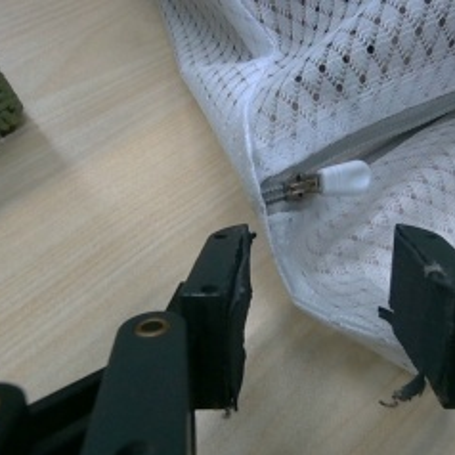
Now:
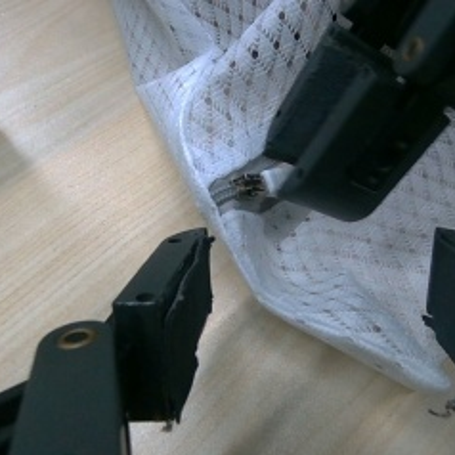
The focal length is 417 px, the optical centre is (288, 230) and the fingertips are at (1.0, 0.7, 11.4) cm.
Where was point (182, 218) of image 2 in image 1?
[216, 221]
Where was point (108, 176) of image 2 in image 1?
[144, 180]
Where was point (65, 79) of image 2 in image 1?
[104, 87]
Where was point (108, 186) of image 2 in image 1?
[144, 188]
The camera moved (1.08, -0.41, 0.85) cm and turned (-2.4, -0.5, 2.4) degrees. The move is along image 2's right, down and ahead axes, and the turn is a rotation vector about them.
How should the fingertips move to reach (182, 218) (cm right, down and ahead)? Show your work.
Match in image 1: (216, 221)
Lens distortion: small
Without the rotation = (216, 221) rotated by (2.4, 0.5, -2.4) degrees = (219, 206)
Shift in x = 219 - 182 = 37 px
Pixels from centre = 219 - 288 = -69 px
Depth = (focal length * move right - pixels from centre * move ahead) / shift = (417 * 1.08 - (-69) * 0.85) / 37 = (450.36 - (-58.65)) / 37 = 509.01 / 37 = 13.8 cm
Right of the camera = (x - centre x) * depth / focal length = (182 - 288) * 13.8 / 417 = -3.5 cm
Down from the camera = (y - centre y) * depth / focal length = (218 - 230) * 13.8 / 417 = -0.4 cm
Offset = (right, down, depth) - fingertips = (-3.5, -0.4, 13.8) - (1.0, 0.7, 11.4) = (-4.5, -1.1, 2.4) cm
Between the fingers? no
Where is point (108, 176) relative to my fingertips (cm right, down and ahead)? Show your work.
Match in image 1: (144, 180)
Lens distortion: small
Without the rotation = (144, 180) rotated by (2.4, 0.5, -2.4) degrees = (145, 168)
Shift in x = 145 - 108 = 37 px
Pixels from centre = 145 - 288 = -143 px
Depth = (focal length * move right - pixels from centre * move ahead) / shift = (417 * 1.08 - (-143) * 0.85) / 37 = (450.36 - (-121.55)) / 37 = 571.91 / 37 = 15.5 cm
Right of the camera = (x - centre x) * depth / focal length = (108 - 288) * 15.5 / 417 = -6.7 cm
Down from the camera = (y - centre y) * depth / focal length = (176 - 230) * 15.5 / 417 = -2.0 cm
Offset = (right, down, depth) - fingertips = (-6.7, -2.0, 15.5) - (1.0, 0.7, 11.4) = (-7.7, -2.7, 4.1) cm
Between the fingers? no
